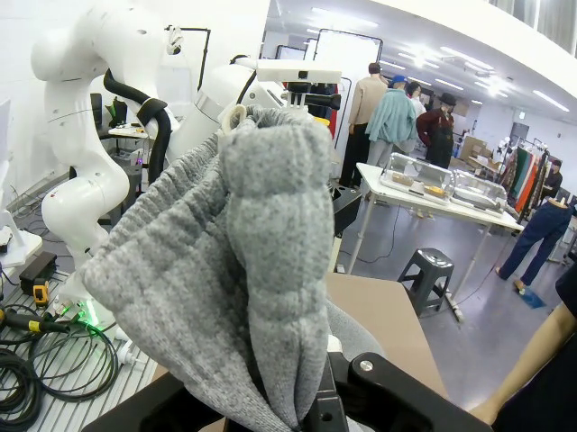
How far does the camera sit from the spot at x=40, y=268?
=> ~74cm
How far is the spot at x=430, y=273 from where the picture was taken?
=> ~210cm
What's the depth of the spot at x=466, y=364 in this frame?
=> ~179cm
farther from camera: the spot at x=466, y=312 or the spot at x=340, y=49?
=> The spot at x=340, y=49
Need the camera-distance difference: the spot at x=29, y=94 minus the spot at x=48, y=388.
=> ~155cm
Could you work out the distance between the spot at x=466, y=364 and the spot at x=466, y=312?
=> ~61cm
